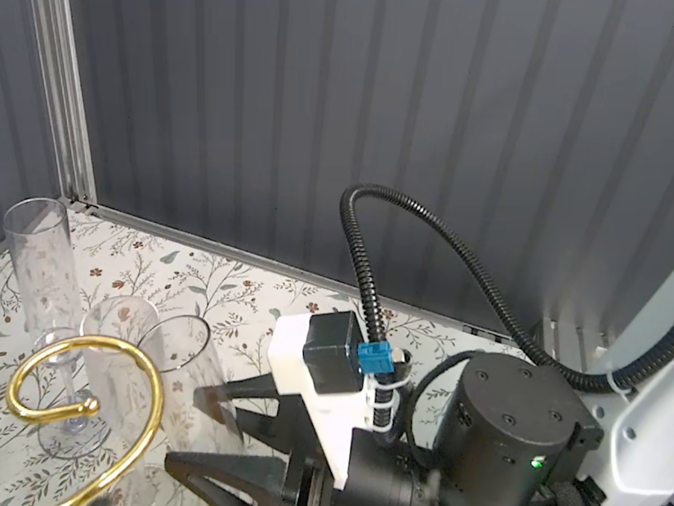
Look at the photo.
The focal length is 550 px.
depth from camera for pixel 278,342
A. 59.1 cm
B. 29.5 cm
B
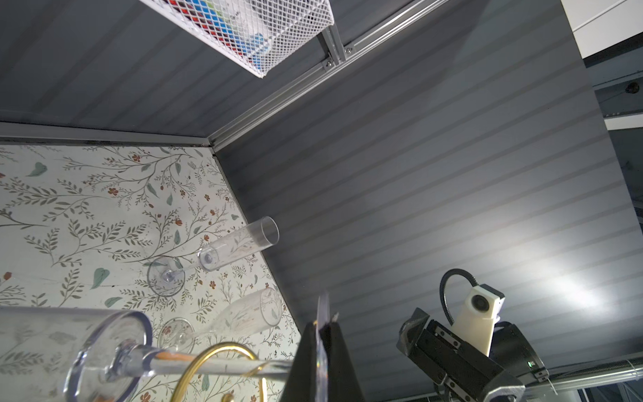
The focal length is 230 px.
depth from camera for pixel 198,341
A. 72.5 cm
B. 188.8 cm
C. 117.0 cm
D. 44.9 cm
D
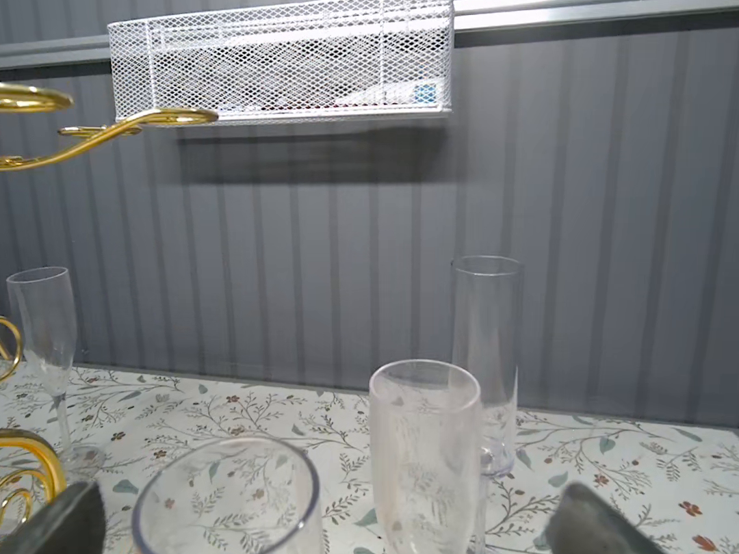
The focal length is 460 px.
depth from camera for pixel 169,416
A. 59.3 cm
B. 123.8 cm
A
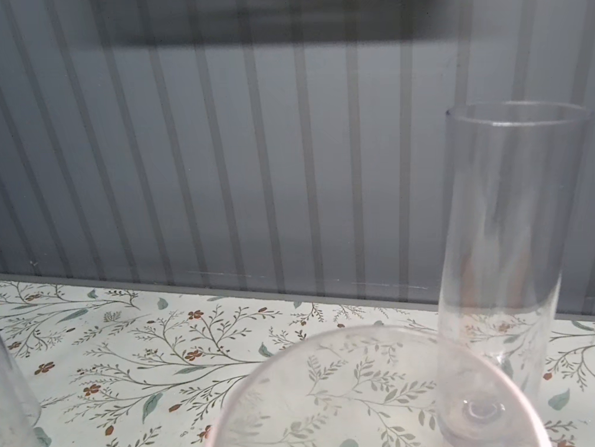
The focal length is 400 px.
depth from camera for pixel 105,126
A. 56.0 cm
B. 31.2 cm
A
